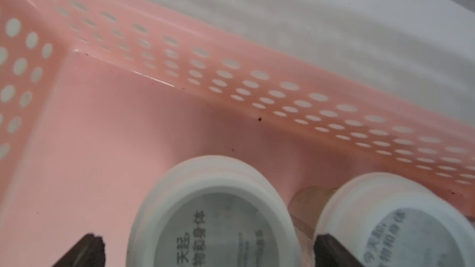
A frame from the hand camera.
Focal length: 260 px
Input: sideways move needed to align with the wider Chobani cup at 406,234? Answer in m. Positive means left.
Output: -0.086
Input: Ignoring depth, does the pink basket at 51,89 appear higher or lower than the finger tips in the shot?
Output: higher
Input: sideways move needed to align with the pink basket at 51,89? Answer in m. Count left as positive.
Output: 0.102
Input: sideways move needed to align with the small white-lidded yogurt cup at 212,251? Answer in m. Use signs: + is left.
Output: -0.004
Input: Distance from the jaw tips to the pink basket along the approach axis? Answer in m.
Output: 0.096
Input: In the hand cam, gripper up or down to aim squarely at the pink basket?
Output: up
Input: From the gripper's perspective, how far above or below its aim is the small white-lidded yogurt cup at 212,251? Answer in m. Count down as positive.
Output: 0.003
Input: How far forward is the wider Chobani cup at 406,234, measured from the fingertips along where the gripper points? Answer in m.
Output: 0.011
